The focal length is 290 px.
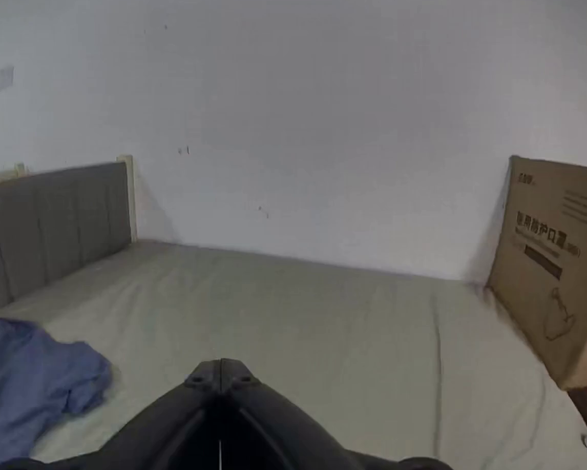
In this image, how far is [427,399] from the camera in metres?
0.467

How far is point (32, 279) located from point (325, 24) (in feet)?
4.195

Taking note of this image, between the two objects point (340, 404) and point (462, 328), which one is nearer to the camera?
point (340, 404)

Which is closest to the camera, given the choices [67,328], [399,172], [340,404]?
[340,404]

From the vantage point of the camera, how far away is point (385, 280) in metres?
0.982

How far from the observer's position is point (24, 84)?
102.9 centimetres

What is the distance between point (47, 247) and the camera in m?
0.669

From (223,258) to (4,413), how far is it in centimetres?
85.6

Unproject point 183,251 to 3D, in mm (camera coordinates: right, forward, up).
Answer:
(-424, 1070, -64)

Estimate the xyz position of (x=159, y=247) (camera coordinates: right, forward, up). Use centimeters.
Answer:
(-53.8, 108.6, -5.1)

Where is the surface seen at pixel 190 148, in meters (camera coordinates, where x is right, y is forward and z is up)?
(-0.388, 1.051, 0.343)

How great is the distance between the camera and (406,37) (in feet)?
2.737

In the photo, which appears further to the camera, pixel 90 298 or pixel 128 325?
pixel 90 298

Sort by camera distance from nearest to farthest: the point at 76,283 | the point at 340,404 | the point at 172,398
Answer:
the point at 172,398
the point at 340,404
the point at 76,283

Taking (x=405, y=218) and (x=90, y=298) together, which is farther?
(x=405, y=218)

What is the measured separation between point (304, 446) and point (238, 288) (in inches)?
30.83

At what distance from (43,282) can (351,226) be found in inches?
41.70

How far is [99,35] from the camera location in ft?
3.065

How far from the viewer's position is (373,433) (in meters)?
0.391

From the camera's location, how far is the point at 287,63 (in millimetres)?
920

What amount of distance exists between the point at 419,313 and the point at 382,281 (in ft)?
0.692

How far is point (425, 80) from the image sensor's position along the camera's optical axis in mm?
872

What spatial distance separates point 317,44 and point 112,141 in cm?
95.0
